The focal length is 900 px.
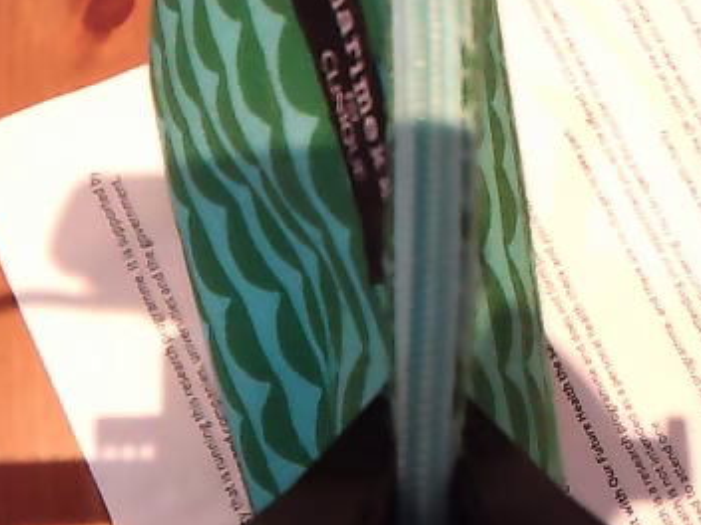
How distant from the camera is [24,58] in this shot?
0.24m

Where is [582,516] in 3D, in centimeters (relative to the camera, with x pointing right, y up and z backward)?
(2.4, -2.6, -9.2)

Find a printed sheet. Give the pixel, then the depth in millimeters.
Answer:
[694, 235], 249 millimeters

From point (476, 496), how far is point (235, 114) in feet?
0.34

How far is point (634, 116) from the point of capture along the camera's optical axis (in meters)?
0.25

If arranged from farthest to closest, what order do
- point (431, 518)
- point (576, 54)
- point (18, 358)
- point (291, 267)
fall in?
point (576, 54) → point (18, 358) → point (291, 267) → point (431, 518)

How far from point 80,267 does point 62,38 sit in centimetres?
6.2

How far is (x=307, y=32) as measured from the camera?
14.2 centimetres

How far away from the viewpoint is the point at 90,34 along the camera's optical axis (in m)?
0.24

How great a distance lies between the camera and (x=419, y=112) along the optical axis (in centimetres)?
9.7

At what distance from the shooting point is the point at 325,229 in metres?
0.16

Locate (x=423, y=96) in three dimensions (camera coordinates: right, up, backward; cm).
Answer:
(0.8, 1.8, -9.7)

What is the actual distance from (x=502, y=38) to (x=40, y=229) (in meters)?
0.14

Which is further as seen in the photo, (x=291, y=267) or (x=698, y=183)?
(x=698, y=183)

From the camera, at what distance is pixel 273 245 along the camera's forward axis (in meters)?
0.18

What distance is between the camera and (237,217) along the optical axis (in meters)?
0.20

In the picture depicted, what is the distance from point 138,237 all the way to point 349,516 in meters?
0.16

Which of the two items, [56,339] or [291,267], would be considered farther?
[56,339]
